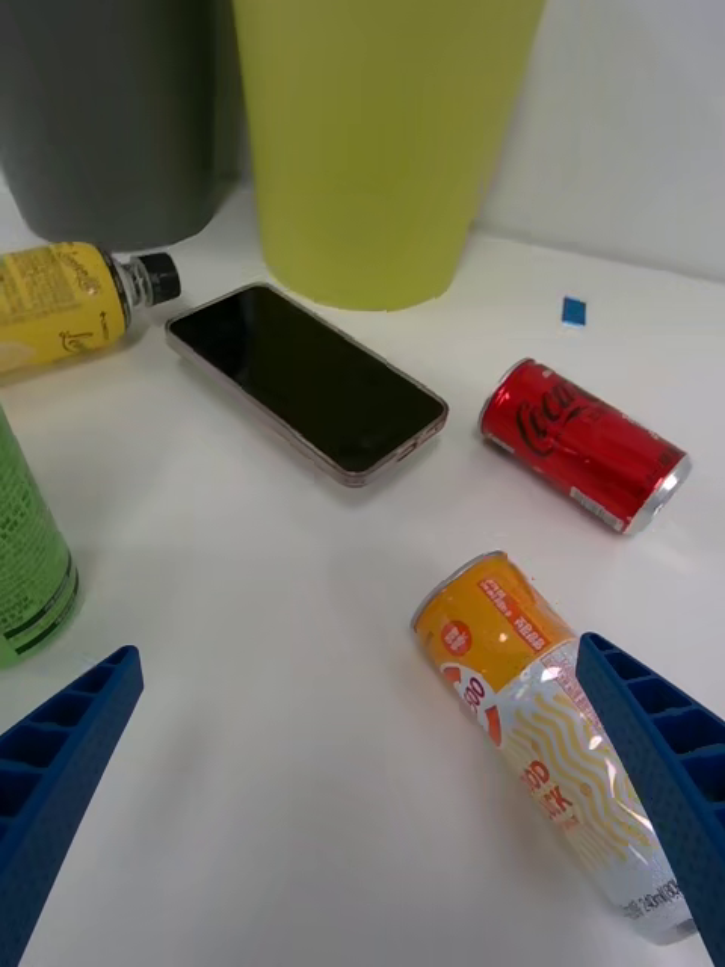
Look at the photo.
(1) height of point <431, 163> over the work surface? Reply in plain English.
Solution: Its height is 0.11 m.
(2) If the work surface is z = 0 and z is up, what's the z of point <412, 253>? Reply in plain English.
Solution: It's 0.04 m up.
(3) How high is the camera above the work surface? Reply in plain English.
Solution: The camera is at 0.25 m.
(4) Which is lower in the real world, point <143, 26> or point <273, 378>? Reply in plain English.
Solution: Point <273, 378> is lower.
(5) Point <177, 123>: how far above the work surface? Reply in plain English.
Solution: It's 0.09 m up.
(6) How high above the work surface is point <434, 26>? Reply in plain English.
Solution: Its height is 0.18 m.
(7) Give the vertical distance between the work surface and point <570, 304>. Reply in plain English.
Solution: It's 0.00 m up.
